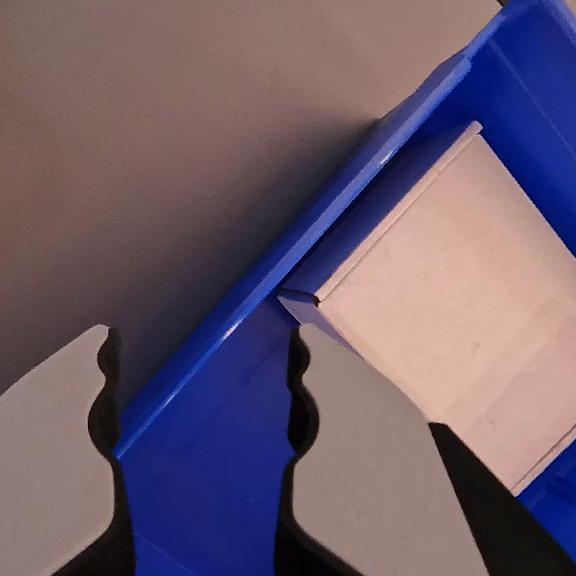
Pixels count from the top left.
Question: Estimate the depth separation of the grey tabletop at 132,28 relative to the point at 47,528. (Unit: mm) No need to be exact. Spell it out.
Answer: one hundred eighty-one millimetres

Question: Estimate the depth separation of the point at 218,481 relative to the point at 34,549. (Unit: mm) No need to be exact. Spell it out.
Answer: two hundred eight millimetres

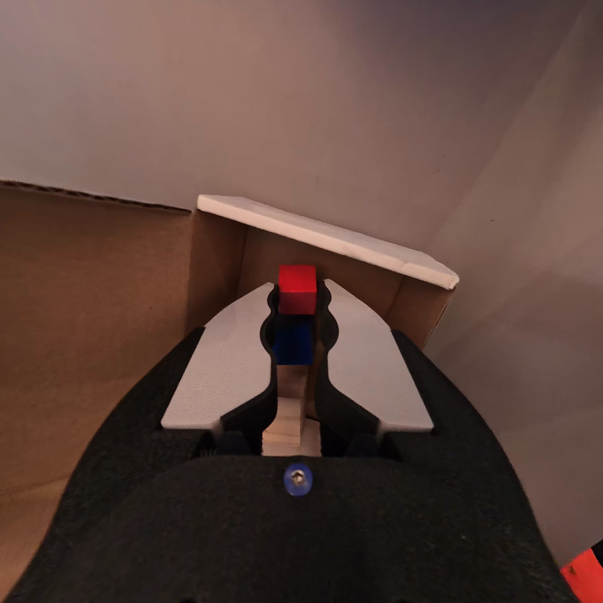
Question: Estimate the depth separation of the blue cube at 292,345 relative to the open brown mailer box at 326,235. (Unit: mm) No need to be exact. Spell it out.
Answer: fifty-four millimetres

Question: Estimate the depth separation of the bare wooden cube at 289,411 relative to the red cube at 297,293. (Unit: mm) No need to be exact. Spell it out.
Answer: twenty-four millimetres

